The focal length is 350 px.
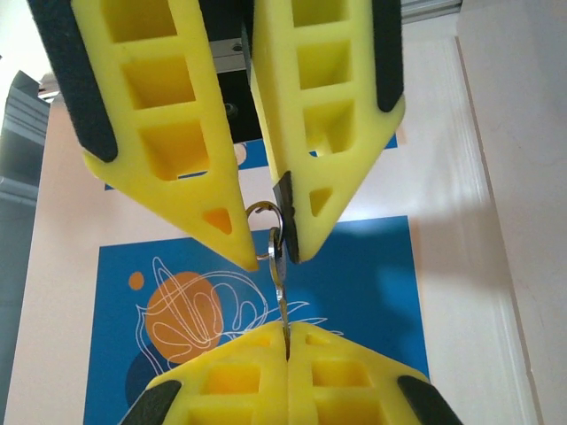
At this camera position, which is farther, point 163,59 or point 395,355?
point 395,355

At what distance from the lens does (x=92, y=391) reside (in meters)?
0.65

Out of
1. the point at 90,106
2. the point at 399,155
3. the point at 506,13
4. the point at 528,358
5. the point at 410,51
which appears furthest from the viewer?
the point at 410,51

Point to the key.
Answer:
(280, 298)

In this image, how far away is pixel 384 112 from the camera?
0.07 meters

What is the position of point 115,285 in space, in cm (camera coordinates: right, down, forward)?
(-33.7, 14.7, 69.4)

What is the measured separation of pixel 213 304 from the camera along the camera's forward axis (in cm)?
63.3

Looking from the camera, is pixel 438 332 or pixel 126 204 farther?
pixel 126 204

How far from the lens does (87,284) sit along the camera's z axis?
71.2 centimetres

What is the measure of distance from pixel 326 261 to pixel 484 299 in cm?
24.6

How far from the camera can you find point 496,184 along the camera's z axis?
0.51m

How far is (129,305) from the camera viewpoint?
2.213 feet

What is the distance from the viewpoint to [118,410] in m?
0.63

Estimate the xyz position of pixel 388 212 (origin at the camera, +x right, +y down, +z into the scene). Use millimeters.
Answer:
(179, 2, 598)

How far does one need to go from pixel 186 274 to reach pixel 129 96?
0.63 metres

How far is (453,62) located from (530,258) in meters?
0.38

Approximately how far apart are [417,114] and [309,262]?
12.87 inches

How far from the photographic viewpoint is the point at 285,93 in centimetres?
6.8
